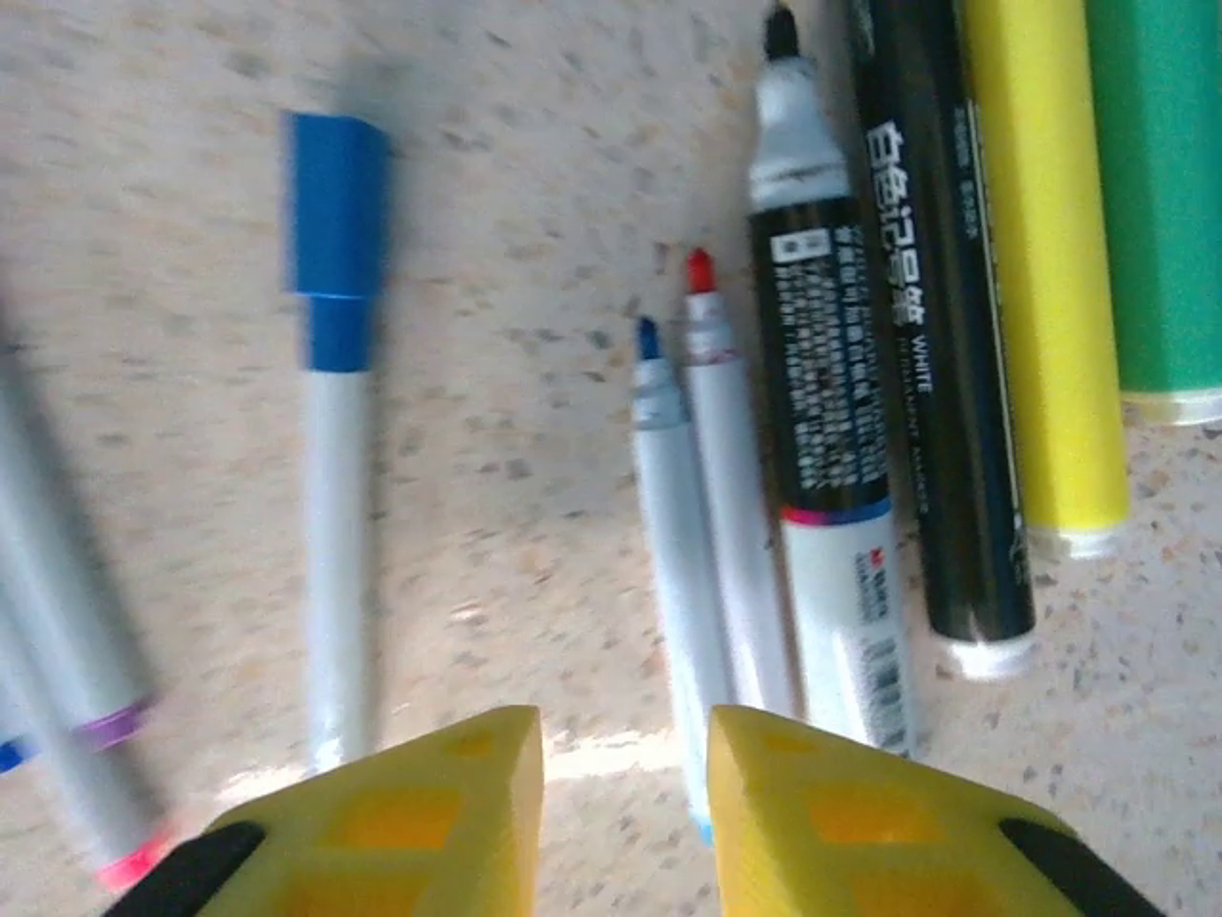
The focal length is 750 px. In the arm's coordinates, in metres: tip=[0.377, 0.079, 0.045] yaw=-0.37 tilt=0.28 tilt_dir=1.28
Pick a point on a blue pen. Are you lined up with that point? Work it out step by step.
Blue pen: pixel (337, 153)
Where the gripper would land: (628, 634)
Offset right in the image: about -0.038 m
Offset up in the image: about 0.074 m
Image right, in the arm's axes = (cos(yaw), sin(yaw)) = (cos(-0.37), sin(-0.37)) = (0.932, -0.362)
Image up, in the arm's axes = (-sin(yaw), cos(yaw)) = (0.362, 0.932)
Move = offset right * image right + offset up * image up = -0.038 * (0.932, -0.362) + 0.074 * (0.362, 0.932) = (-0.009, 0.083) m
New position = tip + move = (0.377, 0.079) + (-0.009, 0.083) = (0.368, 0.162) m
Length of the move = sqrt((-0.009)^2 + 0.083^2) = 0.083 m
Lined up (within 0.02 m)? 0.083 >= 0.02, so no
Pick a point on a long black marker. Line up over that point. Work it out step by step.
Long black marker: pixel (913, 100)
Where the gripper would land: (628, 634)
Offset right in the image: about 0.038 m
Offset up in the image: about 0.079 m
Image right, in the arm's axes = (cos(yaw), sin(yaw)) = (cos(-0.37), sin(-0.37)) = (0.932, -0.362)
Image up, in the arm's axes = (-sin(yaw), cos(yaw)) = (0.362, 0.932)
Move = offset right * image right + offset up * image up = 0.038 * (0.932, -0.362) + 0.079 * (0.362, 0.932) = (0.064, 0.060) m
New position = tip + move = (0.377, 0.079) + (0.064, 0.060) = (0.441, 0.139) m
Length of the move = sqrt(0.064^2 + 0.060^2) = 0.088 m
Already lined up (within 0.02 m)? 0.088 >= 0.02, so no
